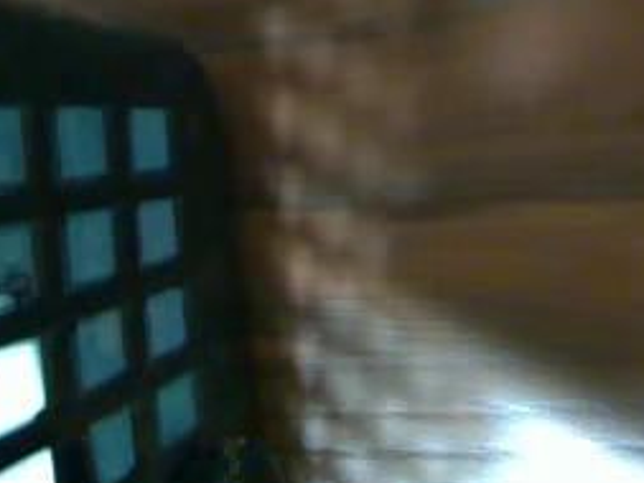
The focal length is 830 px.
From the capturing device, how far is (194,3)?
128 mm

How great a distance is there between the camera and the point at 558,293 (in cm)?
11.1

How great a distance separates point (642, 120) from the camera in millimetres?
104

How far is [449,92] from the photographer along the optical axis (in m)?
0.113

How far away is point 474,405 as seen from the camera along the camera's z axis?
118mm

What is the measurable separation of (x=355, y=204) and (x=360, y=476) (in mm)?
41

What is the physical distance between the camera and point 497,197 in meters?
0.112

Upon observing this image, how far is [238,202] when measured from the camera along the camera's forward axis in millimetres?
129

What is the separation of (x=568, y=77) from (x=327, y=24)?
3.4 cm

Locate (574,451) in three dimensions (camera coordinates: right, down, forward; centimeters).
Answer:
(3.2, 2.7, 11.3)

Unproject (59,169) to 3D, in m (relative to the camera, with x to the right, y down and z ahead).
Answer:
(-0.027, -0.007, 0.083)

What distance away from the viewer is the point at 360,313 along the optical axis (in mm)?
123

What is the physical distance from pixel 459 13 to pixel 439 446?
0.060 m

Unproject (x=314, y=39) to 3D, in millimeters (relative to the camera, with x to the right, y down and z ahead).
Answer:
(-1, -30, 120)

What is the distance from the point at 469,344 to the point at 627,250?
0.024 metres

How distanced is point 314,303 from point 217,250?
1.7cm

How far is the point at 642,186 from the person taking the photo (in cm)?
10.5

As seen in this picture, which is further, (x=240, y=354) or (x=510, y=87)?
(x=240, y=354)
